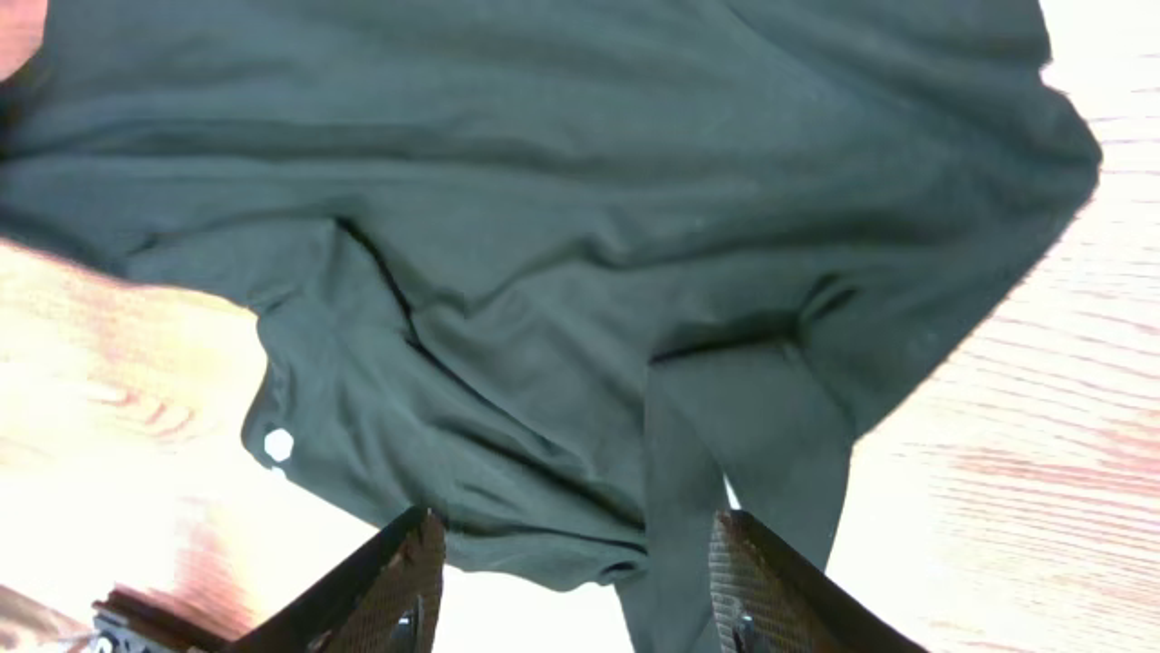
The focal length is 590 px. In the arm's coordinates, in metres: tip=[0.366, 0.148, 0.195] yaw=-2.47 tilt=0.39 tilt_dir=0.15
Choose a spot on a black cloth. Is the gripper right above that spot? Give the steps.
Black cloth: at (606, 229)
Where the gripper would land: (719, 301)
Offset right in the image ≈ -0.057 m
Offset up in the image ≈ 0.033 m
Image right, in the arm's axes = (cos(yaw), sin(yaw)) = (cos(-2.47), sin(-2.47)) = (-0.783, -0.622)
Image up, in the arm's axes = (-sin(yaw), cos(yaw)) = (0.622, -0.783)
Move = offset right × image right + offset up × image up = -0.057 × (-0.783, -0.622) + 0.033 × (0.622, -0.783) = (0.065, 0.010) m
Goal = tip + move = (0.366, 0.148) + (0.065, 0.010) = (0.431, 0.158) m
Distance to move = √(0.065² + 0.010²) = 0.066 m
Lined up (within 0.02 m)? 0.066 ≥ 0.02, so no
